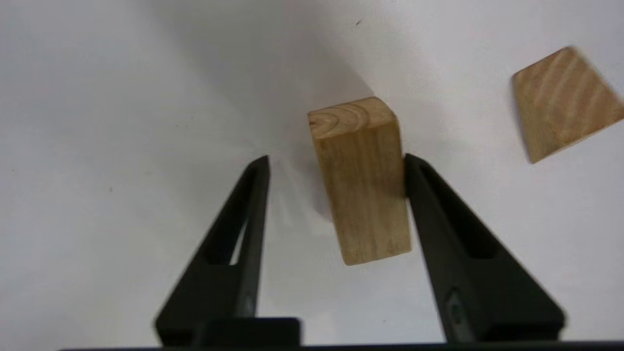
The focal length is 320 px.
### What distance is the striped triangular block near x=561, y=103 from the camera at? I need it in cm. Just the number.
12.2

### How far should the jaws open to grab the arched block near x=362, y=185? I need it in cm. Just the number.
3.0

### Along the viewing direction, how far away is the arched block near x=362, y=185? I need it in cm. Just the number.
12.0

